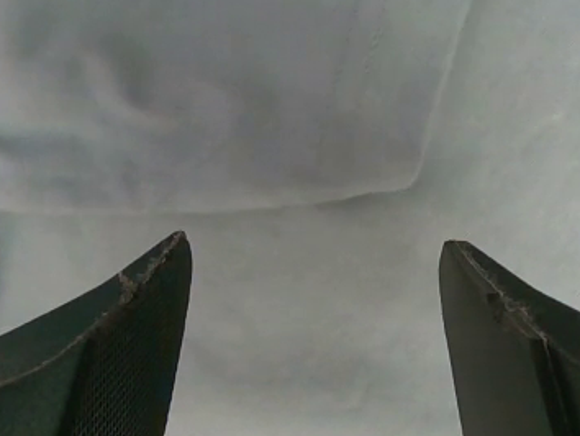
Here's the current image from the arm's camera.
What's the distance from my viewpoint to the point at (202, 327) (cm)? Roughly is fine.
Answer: 20 centimeters, roughly.
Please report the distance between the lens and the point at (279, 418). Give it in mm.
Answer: 210 millimeters or so.
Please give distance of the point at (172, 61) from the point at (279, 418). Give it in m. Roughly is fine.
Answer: Approximately 0.12 meters.
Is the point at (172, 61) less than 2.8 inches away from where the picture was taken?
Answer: No
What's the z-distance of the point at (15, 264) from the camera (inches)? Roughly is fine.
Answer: Around 8 inches.
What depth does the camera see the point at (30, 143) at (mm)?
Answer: About 181 millimeters.
